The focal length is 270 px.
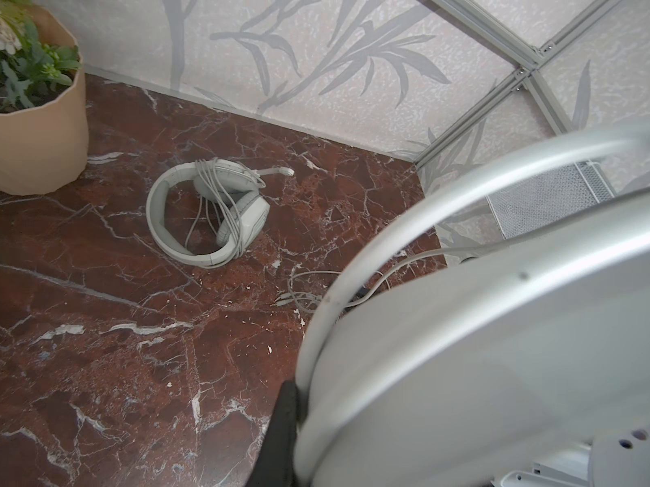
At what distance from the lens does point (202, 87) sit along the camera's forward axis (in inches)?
24.78

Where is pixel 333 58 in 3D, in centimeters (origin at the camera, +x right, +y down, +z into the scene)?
(1.7, -40.5, 64.1)

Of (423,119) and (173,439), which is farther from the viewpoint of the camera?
(423,119)

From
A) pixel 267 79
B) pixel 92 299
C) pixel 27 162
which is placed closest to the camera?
pixel 27 162

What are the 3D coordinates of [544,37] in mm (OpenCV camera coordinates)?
(530, -469, 700)

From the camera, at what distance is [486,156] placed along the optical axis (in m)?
0.85

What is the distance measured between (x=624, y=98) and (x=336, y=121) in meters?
0.63

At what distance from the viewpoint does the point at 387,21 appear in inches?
23.32

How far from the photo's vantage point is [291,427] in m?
0.07

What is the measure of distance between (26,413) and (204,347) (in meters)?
0.22

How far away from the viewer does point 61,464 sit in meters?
0.32

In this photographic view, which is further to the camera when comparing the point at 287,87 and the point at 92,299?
the point at 287,87

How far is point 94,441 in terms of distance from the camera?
0.34 meters

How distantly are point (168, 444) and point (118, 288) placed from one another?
0.748 ft

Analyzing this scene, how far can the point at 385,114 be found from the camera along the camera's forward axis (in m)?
0.82

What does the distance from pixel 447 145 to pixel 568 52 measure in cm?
33.2

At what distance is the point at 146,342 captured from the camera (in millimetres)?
404

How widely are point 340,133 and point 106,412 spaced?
31.74 inches

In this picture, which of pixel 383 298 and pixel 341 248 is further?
pixel 341 248

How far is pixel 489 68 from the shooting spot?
75.3 centimetres

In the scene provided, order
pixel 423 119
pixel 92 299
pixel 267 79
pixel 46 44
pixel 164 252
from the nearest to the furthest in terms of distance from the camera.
pixel 46 44, pixel 92 299, pixel 164 252, pixel 267 79, pixel 423 119

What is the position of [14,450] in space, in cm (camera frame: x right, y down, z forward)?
(-37.0, 23.0, 29.9)

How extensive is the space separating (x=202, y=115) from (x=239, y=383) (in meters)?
0.54
